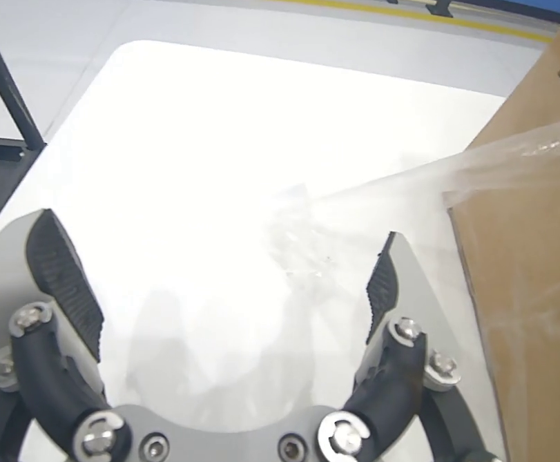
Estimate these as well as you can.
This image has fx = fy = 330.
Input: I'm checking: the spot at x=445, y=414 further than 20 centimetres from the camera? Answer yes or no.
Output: no
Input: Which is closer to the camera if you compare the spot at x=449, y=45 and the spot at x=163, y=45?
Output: the spot at x=163, y=45
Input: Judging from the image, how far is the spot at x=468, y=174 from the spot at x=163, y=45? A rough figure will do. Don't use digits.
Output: thirty centimetres
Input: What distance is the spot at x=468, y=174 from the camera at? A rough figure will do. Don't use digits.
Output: twenty-five centimetres
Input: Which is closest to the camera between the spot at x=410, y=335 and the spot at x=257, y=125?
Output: the spot at x=410, y=335
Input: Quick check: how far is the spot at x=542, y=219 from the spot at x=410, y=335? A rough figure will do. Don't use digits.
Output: fourteen centimetres
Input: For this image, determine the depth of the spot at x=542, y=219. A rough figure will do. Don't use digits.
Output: eighteen centimetres
